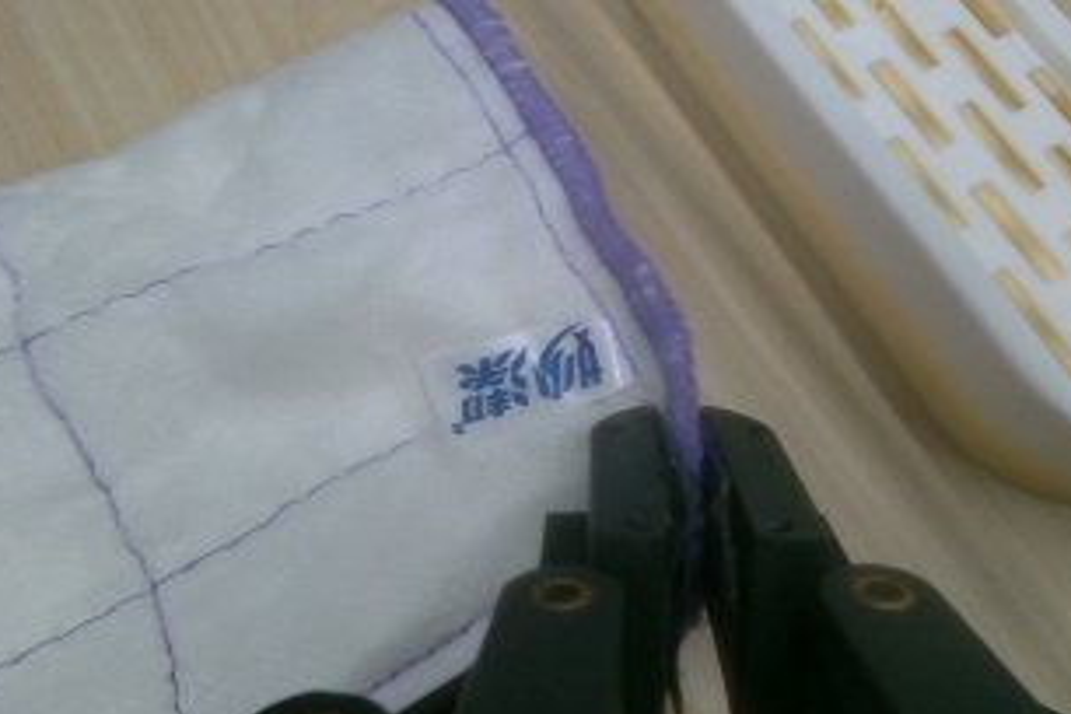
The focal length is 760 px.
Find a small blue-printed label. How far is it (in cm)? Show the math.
Location: (540, 369)
Edges: (430, 398), (616, 350)
Size in the image = sqrt((616 - 430)^2 + (398 - 350)^2) = 192 px
Real size: about 2.6 cm
Depth = focal length * real size / size in the image = 760 * 2.6 / 192 = 10.3 cm
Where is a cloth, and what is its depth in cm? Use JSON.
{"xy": [257, 348], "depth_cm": 11.2}
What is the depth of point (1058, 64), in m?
0.15
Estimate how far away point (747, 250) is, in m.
0.14
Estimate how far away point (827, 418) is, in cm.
13.5
